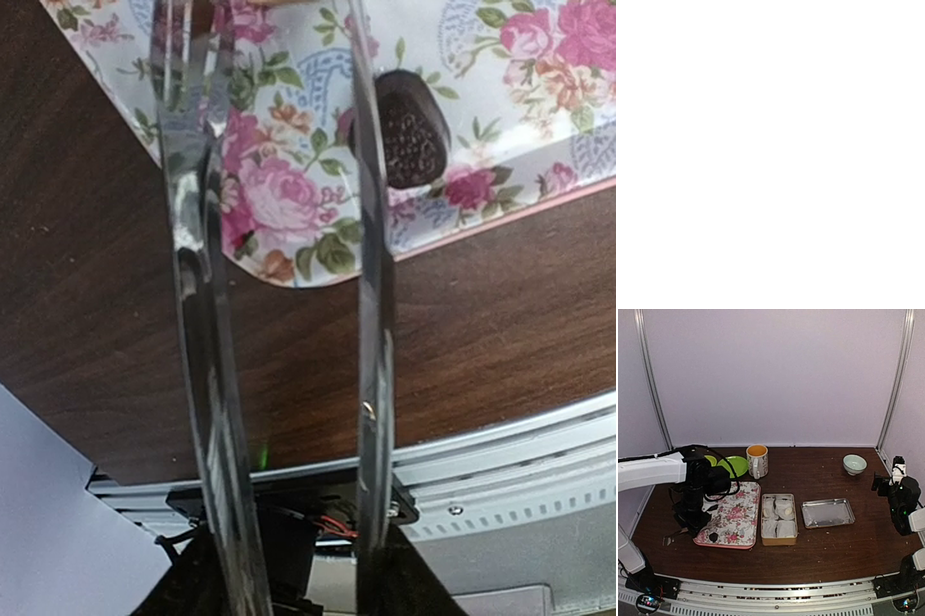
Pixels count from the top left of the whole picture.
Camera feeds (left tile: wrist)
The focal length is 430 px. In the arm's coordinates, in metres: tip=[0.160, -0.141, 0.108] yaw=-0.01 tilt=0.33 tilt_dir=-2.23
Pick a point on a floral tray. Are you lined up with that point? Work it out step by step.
Floral tray: at (296, 205)
Going straight down, the gripper lands at: (353, 292)
Error right in the image ≈ -0.021 m
Error up in the image ≈ 0.039 m
Image right, in the arm's axes = (cos(yaw), sin(yaw)) = (cos(-0.01), sin(-0.01)) = (1.000, -0.010)
Image up, in the arm's axes = (-sin(yaw), cos(yaw)) = (0.010, 1.000)
Move = error right × image right + error up × image up = -0.021 × (1.000, -0.010) + 0.039 × (0.010, 1.000) = (-0.021, 0.039) m
Target = tip + move = (0.160, -0.141) + (-0.021, 0.039) = (0.139, -0.102) m
Length of the move = √((-0.021)² + 0.039²) = 0.044 m
Lined up (within 0.02 m)? 0.044 ≥ 0.02, so no
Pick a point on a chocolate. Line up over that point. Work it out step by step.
Chocolate: at (407, 128)
Going straight down, the gripper lands at: (353, 292)
Error right in the image ≈ 0.012 m
Error up in the image ≈ 0.073 m
Image right, in the arm's axes = (cos(yaw), sin(yaw)) = (cos(-0.01), sin(-0.01)) = (1.000, -0.010)
Image up, in the arm's axes = (-sin(yaw), cos(yaw)) = (0.010, 1.000)
Move = error right × image right + error up × image up = 0.012 × (1.000, -0.010) + 0.073 × (0.010, 1.000) = (0.013, 0.073) m
Target = tip + move = (0.160, -0.141) + (0.013, 0.073) = (0.173, -0.068) m
Length of the move = √(0.013² + 0.073²) = 0.074 m
Lined up before moving (within 0.02 m)? 0.074 ≥ 0.02, so no
